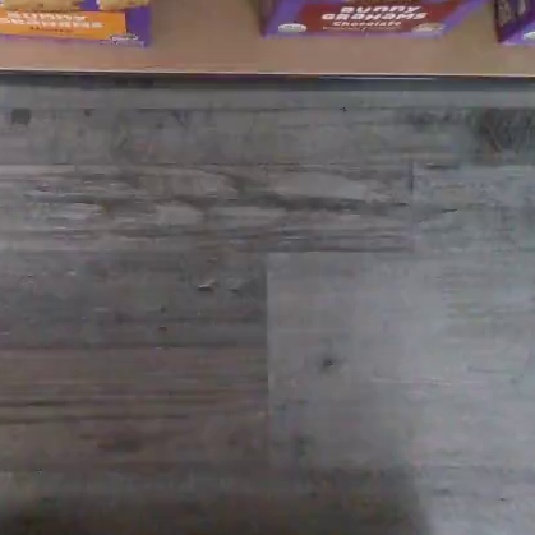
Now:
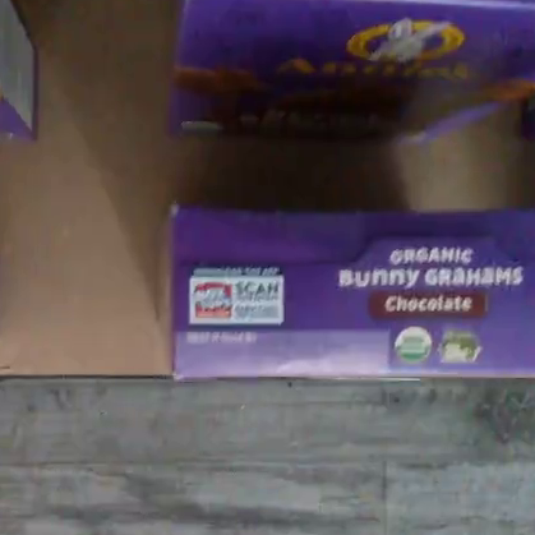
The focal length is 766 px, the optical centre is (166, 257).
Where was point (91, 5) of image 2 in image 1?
out of view
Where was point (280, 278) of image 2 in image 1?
out of view
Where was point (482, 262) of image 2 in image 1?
out of view
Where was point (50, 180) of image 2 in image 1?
out of view
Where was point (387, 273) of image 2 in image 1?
out of view
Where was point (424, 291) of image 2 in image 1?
out of view
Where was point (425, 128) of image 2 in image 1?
out of view
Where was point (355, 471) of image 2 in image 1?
[391, 171]
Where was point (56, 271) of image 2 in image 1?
out of view
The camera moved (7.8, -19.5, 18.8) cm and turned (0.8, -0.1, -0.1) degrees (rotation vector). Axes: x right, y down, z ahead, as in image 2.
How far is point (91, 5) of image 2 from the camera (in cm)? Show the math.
Same point in image 1: out of view, so can't triangulate
Depth by eye ≈ 40.4 cm
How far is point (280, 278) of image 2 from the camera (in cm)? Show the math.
Same point in image 1: out of view, so can't triangulate
Depth by eye ≈ 20.3 cm
